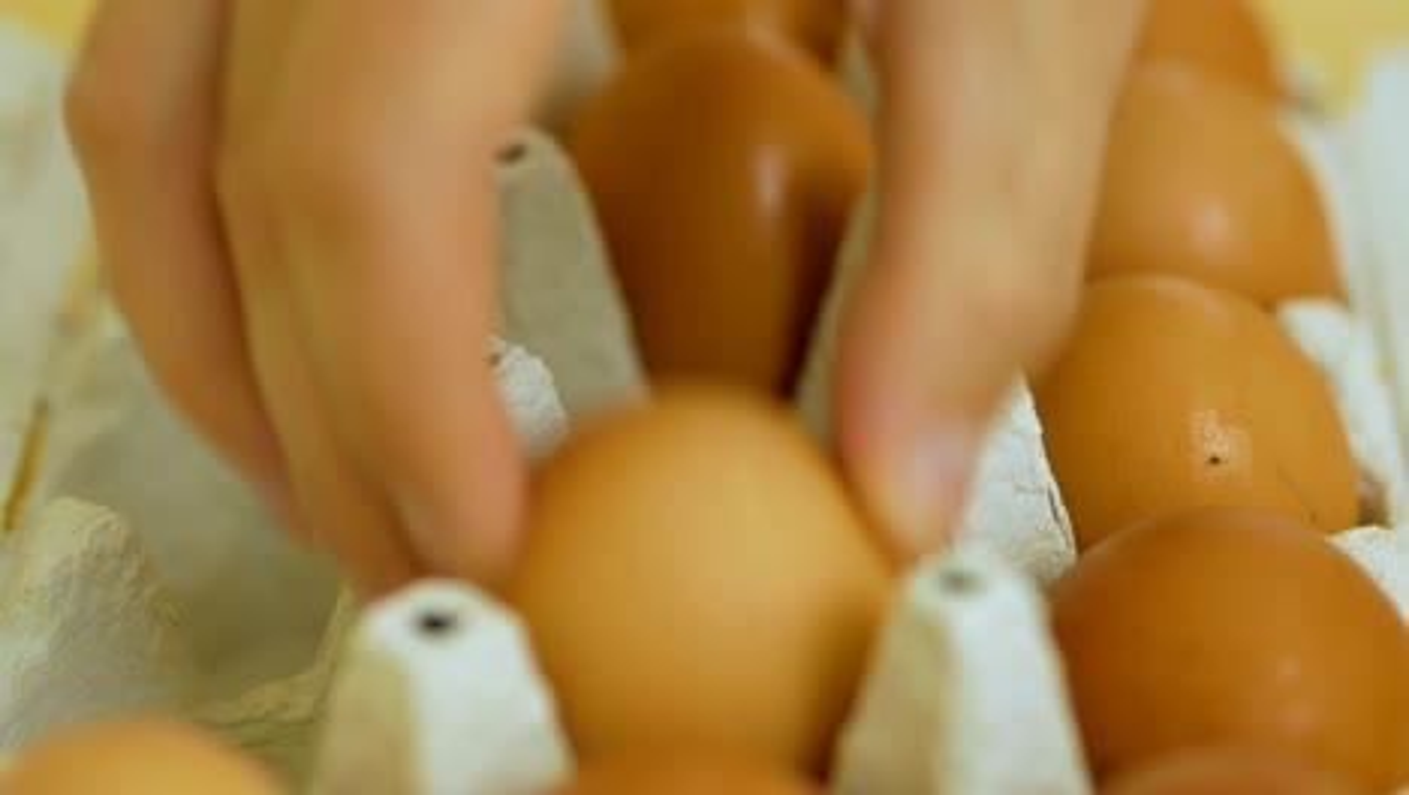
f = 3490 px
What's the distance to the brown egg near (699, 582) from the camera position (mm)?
402 millimeters
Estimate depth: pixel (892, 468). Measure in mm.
422 millimeters
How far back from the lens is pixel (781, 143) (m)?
0.54 meters
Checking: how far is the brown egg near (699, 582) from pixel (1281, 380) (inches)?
6 inches
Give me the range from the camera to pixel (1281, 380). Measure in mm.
525 millimeters
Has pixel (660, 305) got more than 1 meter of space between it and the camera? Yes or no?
No
